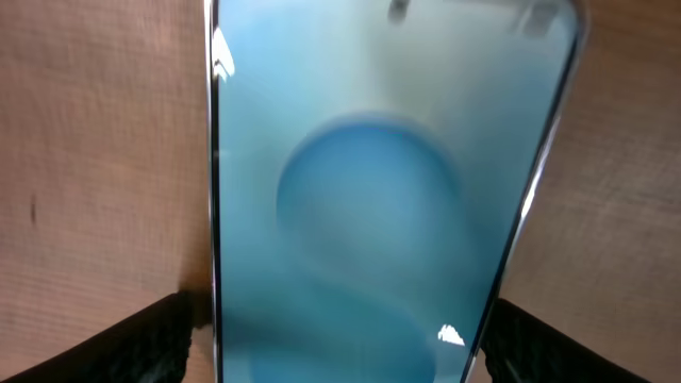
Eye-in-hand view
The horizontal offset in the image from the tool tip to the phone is 0.010 m right.
